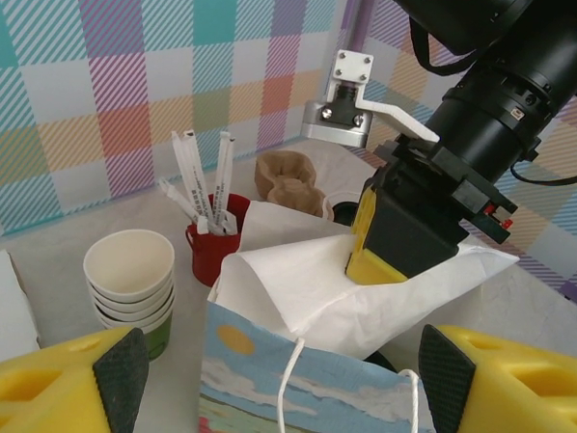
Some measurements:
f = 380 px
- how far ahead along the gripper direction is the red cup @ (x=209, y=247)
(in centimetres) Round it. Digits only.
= 38
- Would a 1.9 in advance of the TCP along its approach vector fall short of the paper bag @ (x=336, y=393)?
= Yep.
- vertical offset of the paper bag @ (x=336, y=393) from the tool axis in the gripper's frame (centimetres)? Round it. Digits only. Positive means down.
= 16
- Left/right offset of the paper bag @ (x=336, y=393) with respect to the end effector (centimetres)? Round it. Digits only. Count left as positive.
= -4
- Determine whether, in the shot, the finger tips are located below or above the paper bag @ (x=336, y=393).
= Above.
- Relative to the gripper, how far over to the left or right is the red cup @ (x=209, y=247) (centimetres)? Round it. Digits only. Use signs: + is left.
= 10
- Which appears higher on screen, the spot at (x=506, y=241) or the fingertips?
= The spot at (x=506, y=241).
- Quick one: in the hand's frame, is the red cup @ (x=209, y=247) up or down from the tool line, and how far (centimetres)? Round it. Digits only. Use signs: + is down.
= 21
